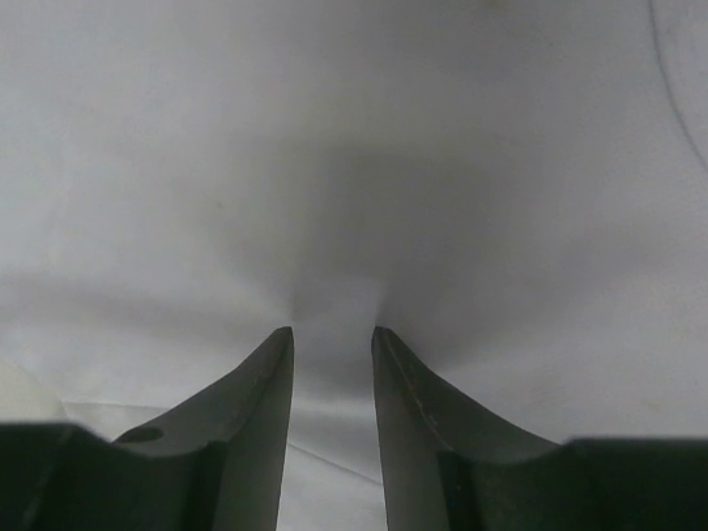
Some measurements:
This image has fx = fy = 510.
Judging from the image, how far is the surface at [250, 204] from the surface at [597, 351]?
~10.0cm
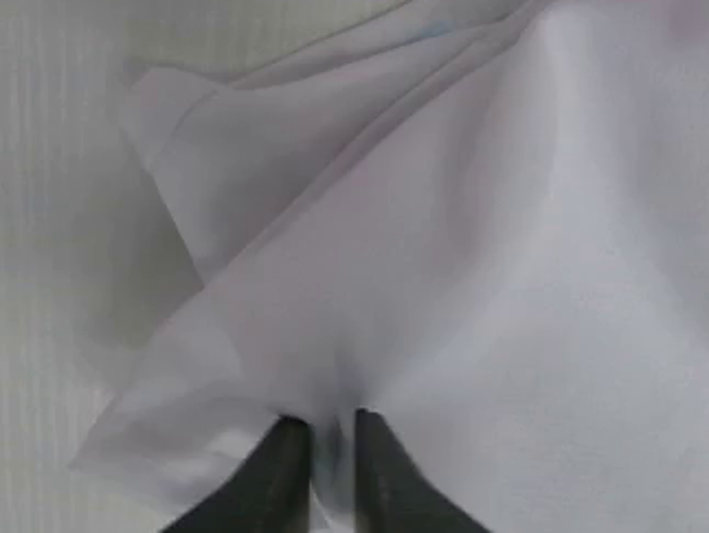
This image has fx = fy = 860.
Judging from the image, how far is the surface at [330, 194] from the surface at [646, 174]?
~6.4cm
